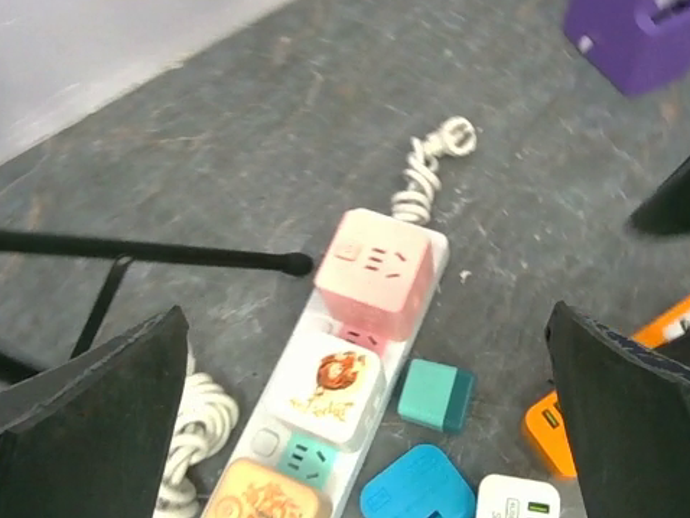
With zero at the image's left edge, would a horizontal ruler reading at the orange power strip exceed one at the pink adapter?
yes
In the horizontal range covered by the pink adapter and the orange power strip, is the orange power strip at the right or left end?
right
